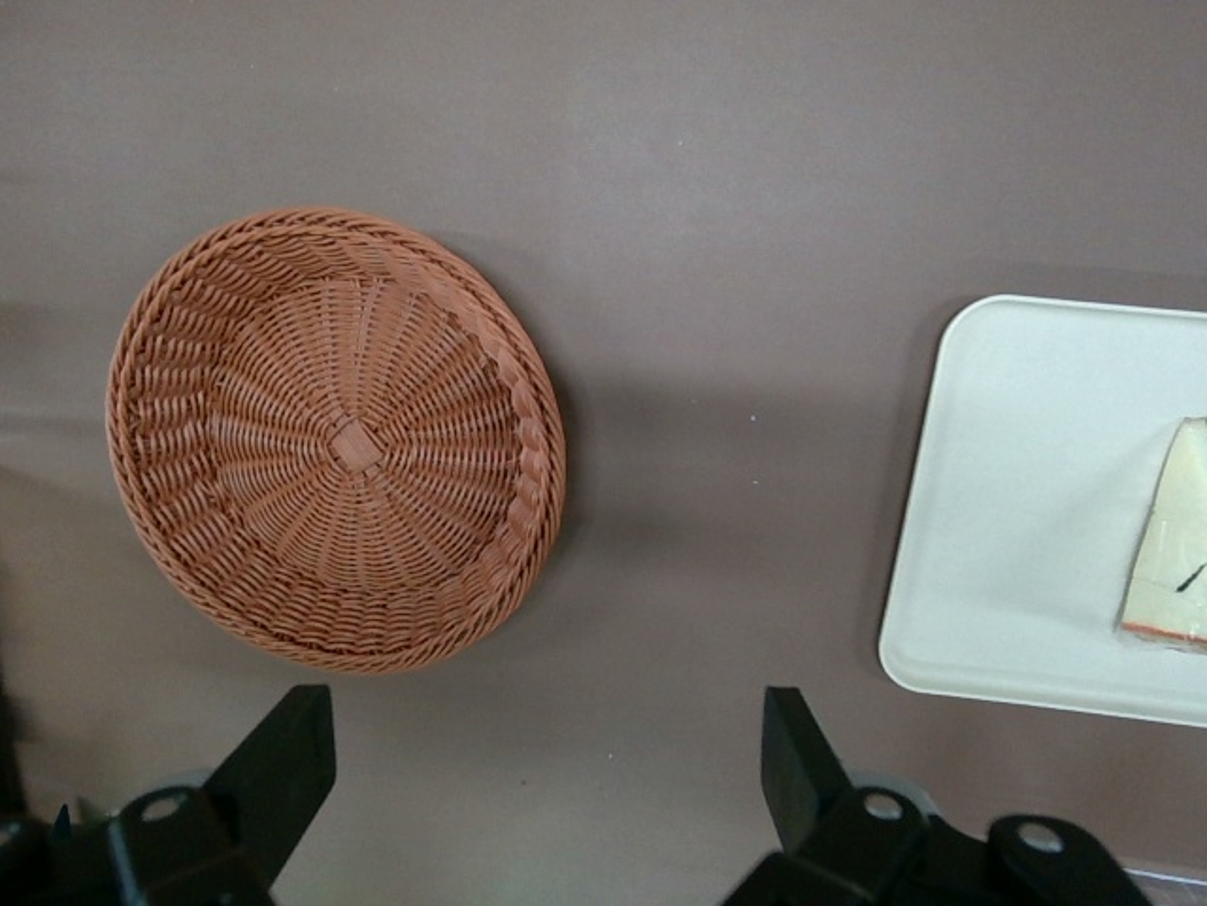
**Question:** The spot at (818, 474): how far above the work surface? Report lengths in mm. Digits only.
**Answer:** 0

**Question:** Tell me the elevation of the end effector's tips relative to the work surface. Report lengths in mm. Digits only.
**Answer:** 329

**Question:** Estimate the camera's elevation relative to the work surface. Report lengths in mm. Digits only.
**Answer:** 470

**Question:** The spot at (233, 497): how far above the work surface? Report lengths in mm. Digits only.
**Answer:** 16

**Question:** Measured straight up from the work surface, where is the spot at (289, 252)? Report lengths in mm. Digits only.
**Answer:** 38

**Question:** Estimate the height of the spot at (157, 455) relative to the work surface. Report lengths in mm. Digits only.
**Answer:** 40

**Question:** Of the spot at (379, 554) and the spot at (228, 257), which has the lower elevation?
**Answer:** spot at (379, 554)

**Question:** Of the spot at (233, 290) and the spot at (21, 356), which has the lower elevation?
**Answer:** spot at (21, 356)

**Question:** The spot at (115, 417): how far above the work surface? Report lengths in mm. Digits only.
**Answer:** 57

